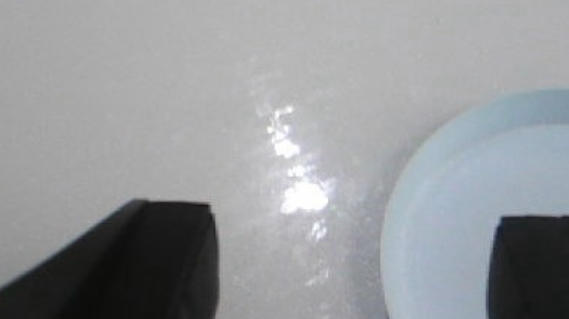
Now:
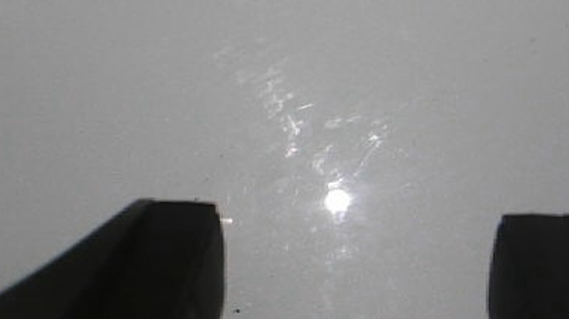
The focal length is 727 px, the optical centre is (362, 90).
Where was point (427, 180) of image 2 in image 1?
[430, 290]
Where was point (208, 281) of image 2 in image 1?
on the gripper
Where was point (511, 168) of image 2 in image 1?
hidden
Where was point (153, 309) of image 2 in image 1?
on the gripper
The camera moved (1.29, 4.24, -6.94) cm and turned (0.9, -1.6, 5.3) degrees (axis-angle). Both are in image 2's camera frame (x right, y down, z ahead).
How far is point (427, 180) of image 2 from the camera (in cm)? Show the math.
Match in image 1: (430, 290)
Lens distortion: small
Without the rotation = (430, 290) rotated by (-0.9, 1.6, -5.3) degrees = (470, 295)
Shift in y = 295 - 180 = 115 px
Pixels from centre = 295 - 90 = 205 px
Depth = (focal length * move down - pixels from centre * move ahead) / shift = (727 * 4.24 - 205 * (-6.94)) / 115 = (3082.48 - (-1422.7)) / 115 = 4505.18 / 115 = 39.2 cm
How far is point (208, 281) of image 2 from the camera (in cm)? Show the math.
Match in image 1: it moves with the camera, so can't triangulate
Depth by eye ≈ 10.5 cm
